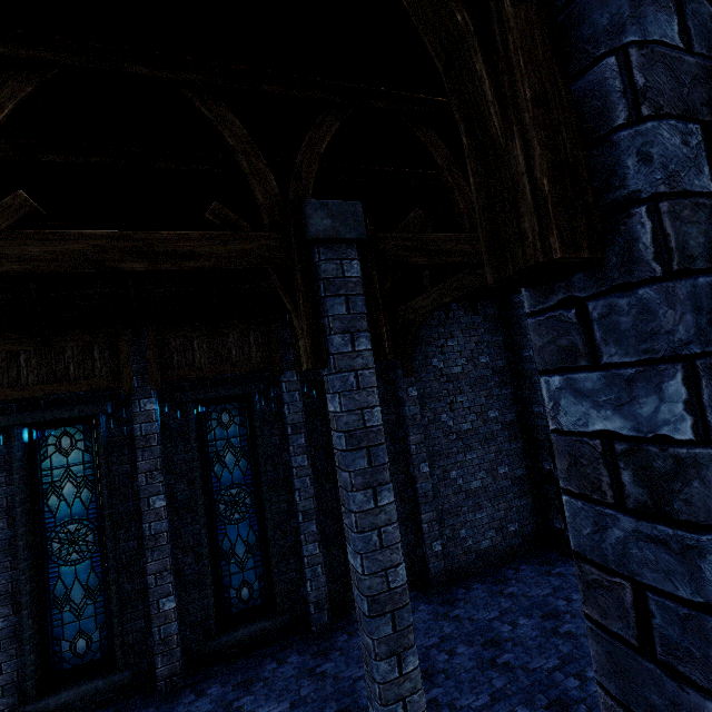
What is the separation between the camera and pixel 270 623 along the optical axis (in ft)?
24.8

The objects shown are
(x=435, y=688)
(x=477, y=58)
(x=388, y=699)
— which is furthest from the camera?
(x=435, y=688)

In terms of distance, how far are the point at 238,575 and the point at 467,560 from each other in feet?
18.6

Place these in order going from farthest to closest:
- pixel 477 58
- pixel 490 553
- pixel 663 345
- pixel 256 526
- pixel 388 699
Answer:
pixel 490 553
pixel 256 526
pixel 388 699
pixel 477 58
pixel 663 345

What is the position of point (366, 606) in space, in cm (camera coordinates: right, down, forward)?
(11, 250, 354)

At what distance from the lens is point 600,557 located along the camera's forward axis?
43.2 inches

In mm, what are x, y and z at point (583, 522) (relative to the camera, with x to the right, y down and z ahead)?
(728, 532, 1139)

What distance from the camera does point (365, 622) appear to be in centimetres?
358

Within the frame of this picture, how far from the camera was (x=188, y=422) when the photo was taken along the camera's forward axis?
25.0 ft

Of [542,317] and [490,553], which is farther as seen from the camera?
[490,553]

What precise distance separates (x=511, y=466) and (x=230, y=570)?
7598mm

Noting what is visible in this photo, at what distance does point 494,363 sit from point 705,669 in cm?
991

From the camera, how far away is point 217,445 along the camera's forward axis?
8031mm

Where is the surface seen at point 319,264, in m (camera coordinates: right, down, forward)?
(-0.39, -0.99, 3.83)

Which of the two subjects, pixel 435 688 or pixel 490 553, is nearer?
pixel 435 688

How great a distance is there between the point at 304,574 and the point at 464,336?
7.19 metres

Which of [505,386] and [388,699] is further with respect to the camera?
[505,386]

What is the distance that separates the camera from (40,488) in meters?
6.93

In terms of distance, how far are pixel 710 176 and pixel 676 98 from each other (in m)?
0.22

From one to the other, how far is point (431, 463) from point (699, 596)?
870cm

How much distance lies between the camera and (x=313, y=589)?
25.7 ft

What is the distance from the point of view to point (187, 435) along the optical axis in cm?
765

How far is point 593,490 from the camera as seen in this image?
1.09 meters
